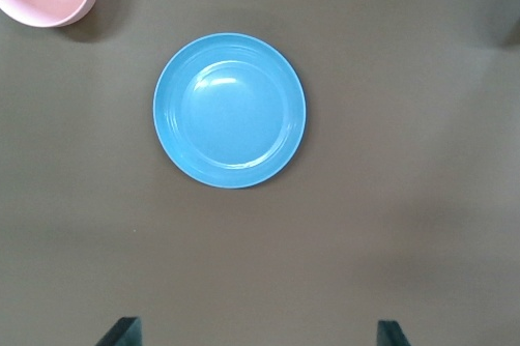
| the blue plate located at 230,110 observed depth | 53.9 centimeters. |
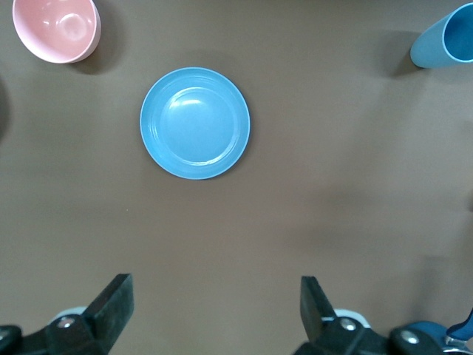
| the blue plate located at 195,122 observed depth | 53.3 centimeters. |
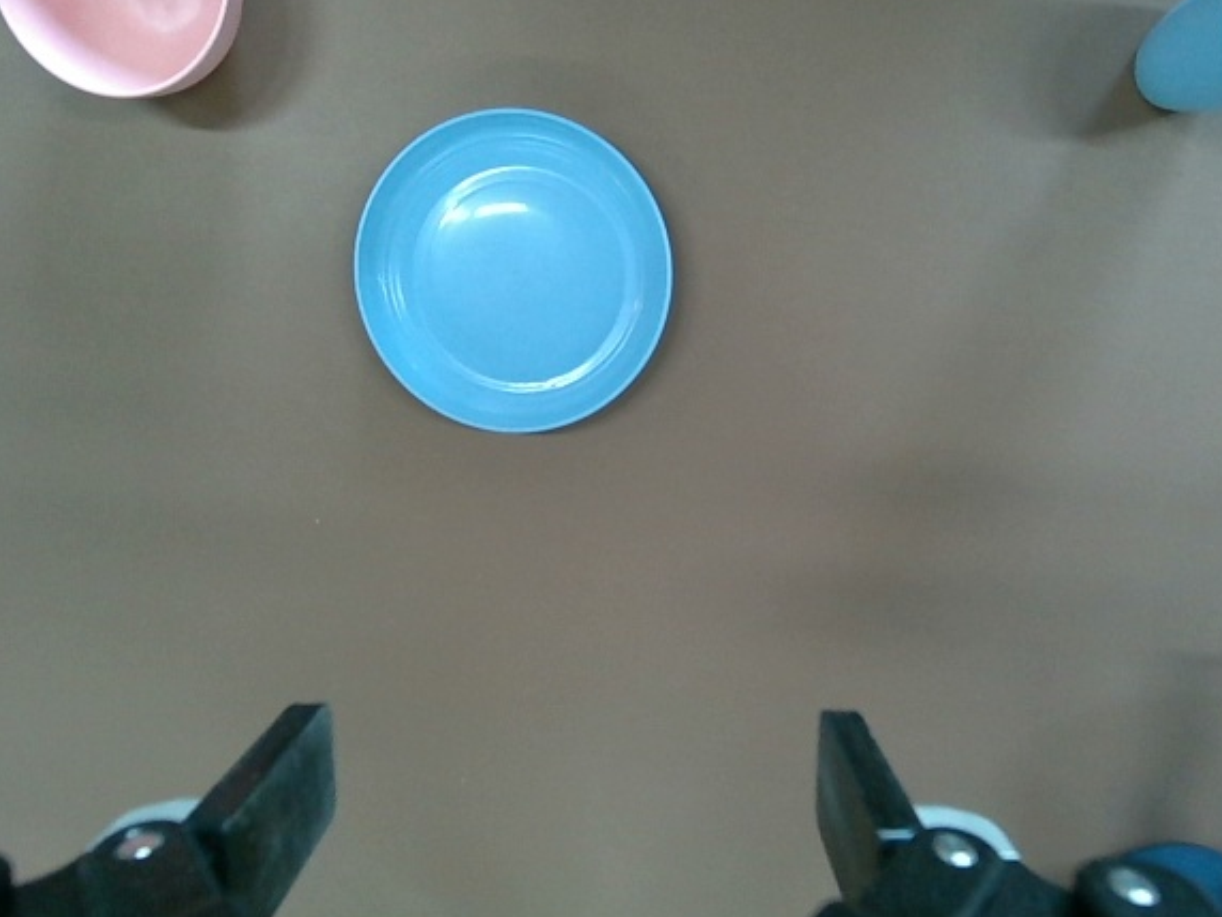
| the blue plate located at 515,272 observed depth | 53.4 centimeters. |
